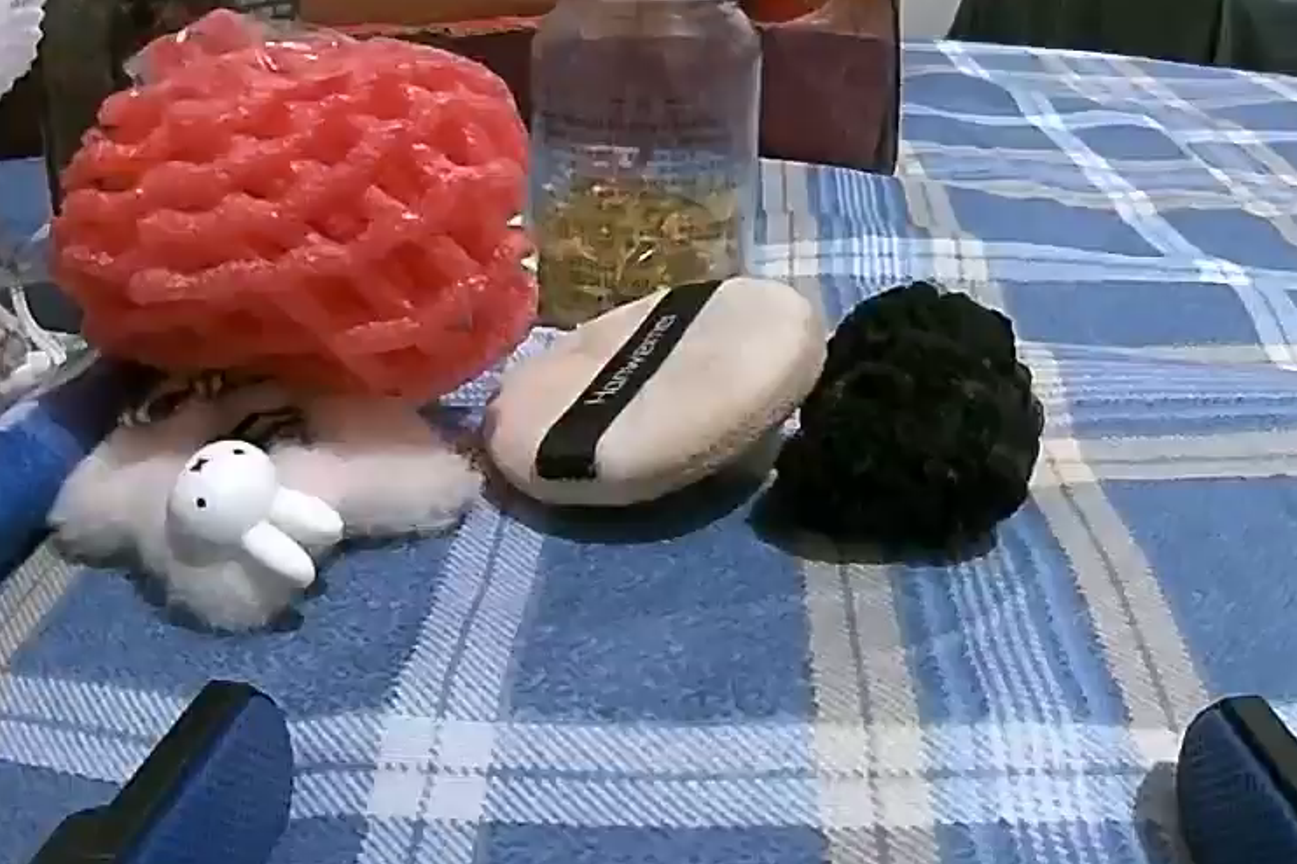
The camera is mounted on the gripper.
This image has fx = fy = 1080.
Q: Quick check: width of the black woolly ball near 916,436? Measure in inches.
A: approximately 1.2 in
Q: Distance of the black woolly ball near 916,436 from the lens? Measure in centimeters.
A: approximately 13.9 cm
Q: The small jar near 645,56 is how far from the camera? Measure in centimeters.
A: approximately 18.2 cm
